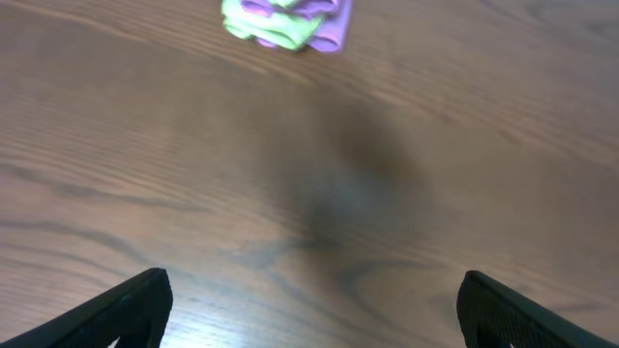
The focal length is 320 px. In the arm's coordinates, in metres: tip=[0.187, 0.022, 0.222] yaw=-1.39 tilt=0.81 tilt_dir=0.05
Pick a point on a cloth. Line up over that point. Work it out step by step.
Cloth: at (286, 30)
Going straight down, the gripper lands at: (279, 286)
Gap right in the picture ≈ -0.004 m
Gap up in the picture ≈ 0.287 m
Picture right, in the arm's axes = (cos(yaw), sin(yaw)) = (cos(-1.39), sin(-1.39)) = (0.180, -0.984)
Picture up, in the arm's axes = (-sin(yaw), cos(yaw)) = (0.984, 0.180)
Move = gap right * picture right + gap up * picture up = -0.004 * (0.180, -0.984) + 0.287 * (0.984, 0.180) = (0.282, 0.056) m
Target = tip + move = (0.187, 0.022) + (0.282, 0.056) = (0.469, 0.078) m
Distance to move = sqrt(0.282^2 + 0.056^2) = 0.288 m
Lined up to begin with (within 0.02 m)? 0.288 >= 0.02, so no
